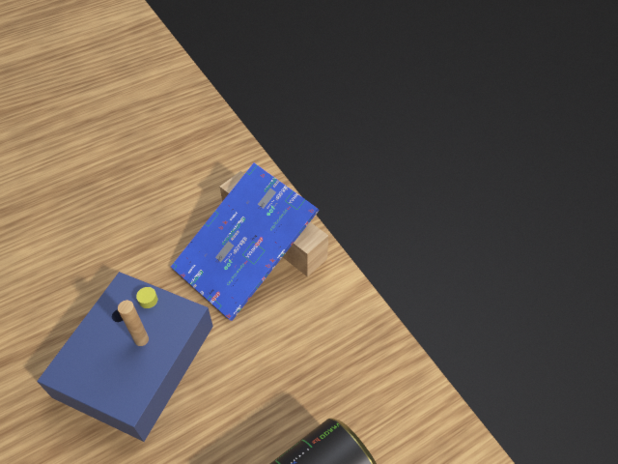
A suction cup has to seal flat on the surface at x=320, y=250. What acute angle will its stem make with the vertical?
About 89°.
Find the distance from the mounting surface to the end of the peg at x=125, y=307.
About 6 centimeters.
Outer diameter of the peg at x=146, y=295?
About 2 centimeters.
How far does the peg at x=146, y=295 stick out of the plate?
About 1 centimeter.
